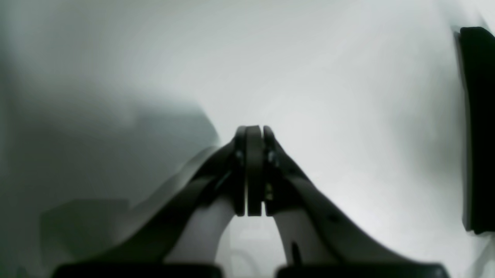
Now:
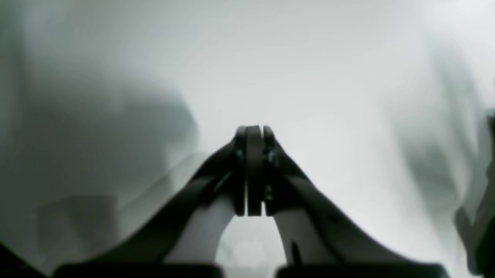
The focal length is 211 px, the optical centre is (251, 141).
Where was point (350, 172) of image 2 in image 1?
hidden
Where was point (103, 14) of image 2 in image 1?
out of view
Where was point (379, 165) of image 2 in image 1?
[319, 150]
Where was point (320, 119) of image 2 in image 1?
[244, 107]
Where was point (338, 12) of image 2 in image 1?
out of view
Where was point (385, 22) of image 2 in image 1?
out of view
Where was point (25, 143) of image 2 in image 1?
out of view
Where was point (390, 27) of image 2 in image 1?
out of view
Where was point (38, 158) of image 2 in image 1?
out of view
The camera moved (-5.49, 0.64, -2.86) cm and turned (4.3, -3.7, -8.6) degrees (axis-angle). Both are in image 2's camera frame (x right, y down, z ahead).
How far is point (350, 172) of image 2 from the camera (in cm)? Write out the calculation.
Same point in image 1: hidden, so can't triangulate
Estimated depth ≈ 18.6 cm
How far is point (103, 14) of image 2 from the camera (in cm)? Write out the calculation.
Same point in image 1: out of view, so can't triangulate
Estimated depth ≈ 18.1 cm
